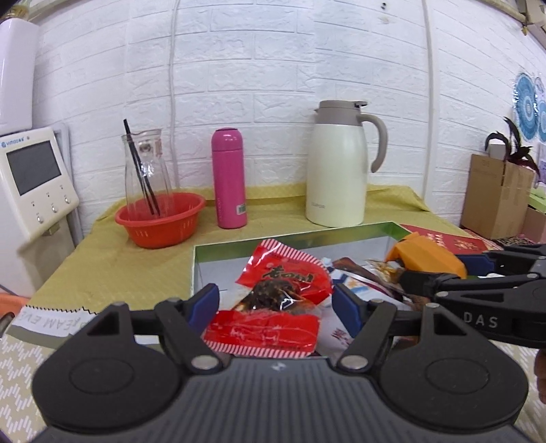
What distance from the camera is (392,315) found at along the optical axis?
0.09 m

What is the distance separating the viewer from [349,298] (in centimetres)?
11.8

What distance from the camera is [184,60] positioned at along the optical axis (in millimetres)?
441

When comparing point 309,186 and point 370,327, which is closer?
point 370,327

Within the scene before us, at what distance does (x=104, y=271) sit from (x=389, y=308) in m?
0.42

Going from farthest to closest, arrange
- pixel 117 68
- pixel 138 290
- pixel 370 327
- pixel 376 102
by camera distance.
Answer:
pixel 376 102 → pixel 117 68 → pixel 138 290 → pixel 370 327

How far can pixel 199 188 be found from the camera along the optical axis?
0.56 metres

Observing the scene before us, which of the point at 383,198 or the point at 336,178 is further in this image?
the point at 383,198

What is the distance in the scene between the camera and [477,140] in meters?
0.63

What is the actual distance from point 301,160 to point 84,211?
57.6 cm

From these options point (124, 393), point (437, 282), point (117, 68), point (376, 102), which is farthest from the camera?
point (376, 102)

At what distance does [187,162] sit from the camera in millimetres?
533

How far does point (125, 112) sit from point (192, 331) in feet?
1.90

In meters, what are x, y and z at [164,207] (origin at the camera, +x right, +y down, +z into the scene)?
(-0.220, -0.036, 0.443)

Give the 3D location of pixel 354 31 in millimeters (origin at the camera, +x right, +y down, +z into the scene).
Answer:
(179, -478, 467)

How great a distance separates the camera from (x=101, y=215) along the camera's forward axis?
522 millimetres

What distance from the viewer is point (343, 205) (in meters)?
0.50

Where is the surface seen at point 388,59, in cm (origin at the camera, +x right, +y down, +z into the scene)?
(27.6, -43.0, 50.6)

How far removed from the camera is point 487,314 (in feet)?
0.28

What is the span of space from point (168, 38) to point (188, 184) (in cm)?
35.8

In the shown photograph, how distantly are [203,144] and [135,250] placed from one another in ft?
0.89

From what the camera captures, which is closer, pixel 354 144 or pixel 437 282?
pixel 437 282

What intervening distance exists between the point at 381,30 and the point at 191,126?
540 millimetres
